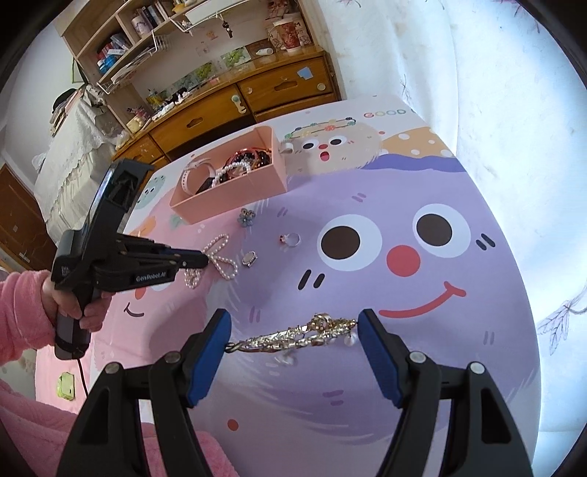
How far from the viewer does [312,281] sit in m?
0.215

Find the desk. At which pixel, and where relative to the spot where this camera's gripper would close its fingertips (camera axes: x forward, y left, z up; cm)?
[477,306], offset (1.8, -16.2, -1.1)

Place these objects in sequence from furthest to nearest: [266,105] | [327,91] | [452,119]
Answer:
1. [266,105]
2. [327,91]
3. [452,119]

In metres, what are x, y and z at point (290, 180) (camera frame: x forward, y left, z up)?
(0.301, 0.006, 0.101)

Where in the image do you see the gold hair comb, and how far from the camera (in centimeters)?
[294,336], 12.9 centimeters

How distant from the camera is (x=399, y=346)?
0.264 ft

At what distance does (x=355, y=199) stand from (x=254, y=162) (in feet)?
0.562

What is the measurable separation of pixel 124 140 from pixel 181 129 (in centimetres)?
41.1

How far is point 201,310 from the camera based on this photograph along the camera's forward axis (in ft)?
0.786

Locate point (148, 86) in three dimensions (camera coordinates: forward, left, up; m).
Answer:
(0.926, 0.963, 1.096)

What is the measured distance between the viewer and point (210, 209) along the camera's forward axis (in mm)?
304

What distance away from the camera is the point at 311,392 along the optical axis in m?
0.163

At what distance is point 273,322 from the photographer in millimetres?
206

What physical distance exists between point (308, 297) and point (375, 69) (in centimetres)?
49.8

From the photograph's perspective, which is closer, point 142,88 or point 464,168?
point 464,168

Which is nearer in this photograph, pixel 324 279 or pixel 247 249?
pixel 324 279

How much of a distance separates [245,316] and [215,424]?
0.405 feet

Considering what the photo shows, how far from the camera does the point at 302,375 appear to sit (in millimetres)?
172

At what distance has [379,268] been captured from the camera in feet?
0.652
